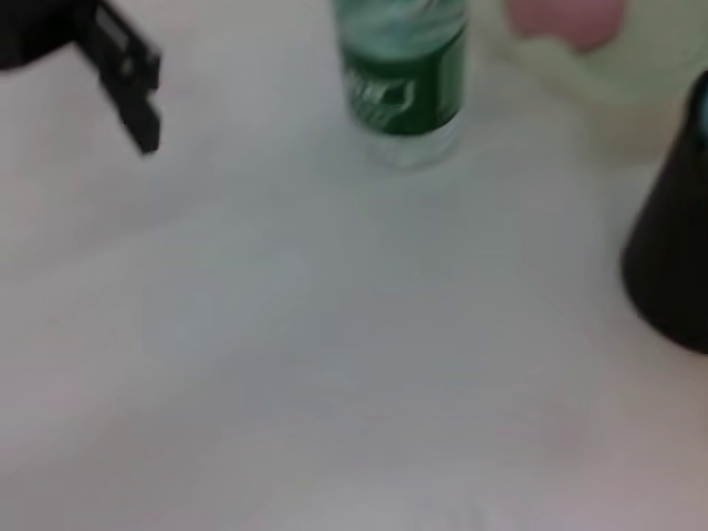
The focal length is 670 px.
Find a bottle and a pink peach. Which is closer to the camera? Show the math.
Bottle: pixel (404, 77), depth ≈ 29.8 cm
Pink peach: pixel (564, 22), depth ≈ 35.8 cm
Compare the depths: 29.8 < 35.8
Closer: bottle
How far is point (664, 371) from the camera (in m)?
0.287
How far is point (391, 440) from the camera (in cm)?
28.3
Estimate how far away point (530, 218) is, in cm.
33.1
